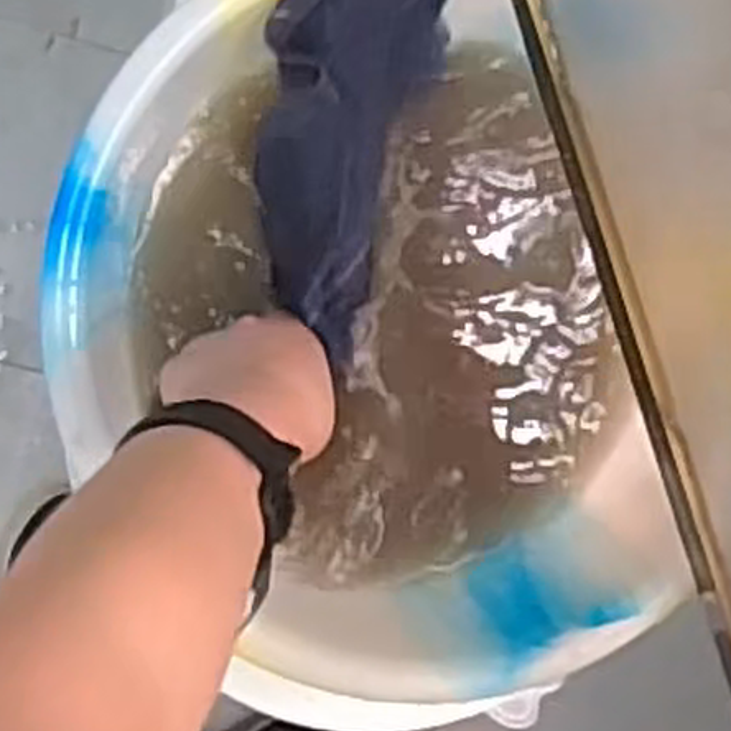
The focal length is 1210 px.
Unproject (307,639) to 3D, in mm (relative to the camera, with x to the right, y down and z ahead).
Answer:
(-29, 127, 592)

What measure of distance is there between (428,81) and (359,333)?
0.138m

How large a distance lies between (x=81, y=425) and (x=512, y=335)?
24.0 cm

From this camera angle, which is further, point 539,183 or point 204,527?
point 539,183

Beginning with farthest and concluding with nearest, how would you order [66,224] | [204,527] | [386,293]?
1. [386,293]
2. [66,224]
3. [204,527]

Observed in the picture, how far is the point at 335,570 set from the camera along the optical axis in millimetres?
623

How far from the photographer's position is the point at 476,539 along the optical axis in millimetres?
676

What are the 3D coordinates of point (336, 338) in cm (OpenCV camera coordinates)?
(-1.5, -1.4, 60.7)

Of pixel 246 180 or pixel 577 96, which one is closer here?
pixel 577 96

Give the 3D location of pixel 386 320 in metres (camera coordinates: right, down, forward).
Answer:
(0.010, -0.024, 0.610)

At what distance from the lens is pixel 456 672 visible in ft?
1.951

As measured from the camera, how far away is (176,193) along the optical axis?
609mm

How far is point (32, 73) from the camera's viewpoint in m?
1.017

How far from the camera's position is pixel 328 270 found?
60.5cm

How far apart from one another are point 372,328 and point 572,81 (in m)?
0.158

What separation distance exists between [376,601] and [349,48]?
0.887ft

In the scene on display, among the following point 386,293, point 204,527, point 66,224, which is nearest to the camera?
point 204,527

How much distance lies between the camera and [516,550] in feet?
2.190

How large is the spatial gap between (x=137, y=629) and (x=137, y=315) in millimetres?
312

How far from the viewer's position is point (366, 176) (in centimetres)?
60.0

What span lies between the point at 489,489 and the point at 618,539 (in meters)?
0.070

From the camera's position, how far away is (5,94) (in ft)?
3.326
